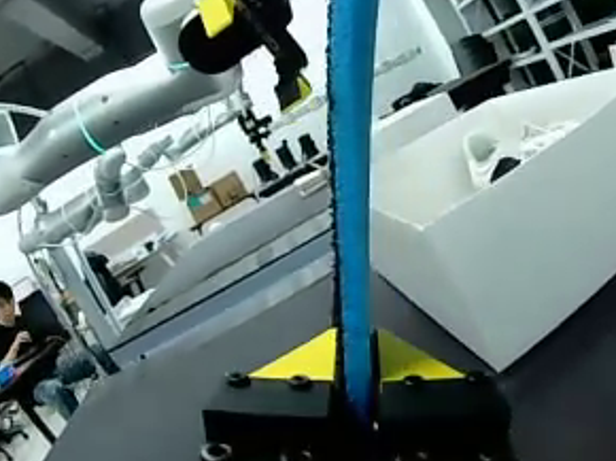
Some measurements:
Prompt: the depth at the spot at x=472, y=166, in inches? No need to be exact. Tell me briefly.
Response: The spot at x=472, y=166 sits about 24 in away.

Prompt: Guess how far the spot at x=200, y=258 is from the lens. Use inches. No need to be exact. Tell me briefly.
Response: It's about 74 in away.

Prompt: Tell me how far into the scene the spot at x=468, y=222 sits, measured from the camera. Use inches. No need to be exact. Tell me briefly.
Response: That's 11 in.

Prompt: how far between the spot at x=130, y=58 and the spot at x=402, y=413
Use inches. No need to be exact. Tell me briefly.
Response: Roughly 197 in.

Prompt: Guess how far the spot at x=589, y=160 is from the lens. Use inches. No need to be exact. Tell me briefly.
Response: Roughly 11 in from the viewpoint.

Prompt: What's the distance from my viewpoint to the spot at x=563, y=389, in inches? No need to be exact. Tell me briefly.
Response: The camera is 10 in from the spot at x=563, y=389.

Prompt: Find which of the spot at x=130, y=58 and the spot at x=402, y=413 lies farther from the camera. Tell me briefly.
Response: Farther: the spot at x=130, y=58

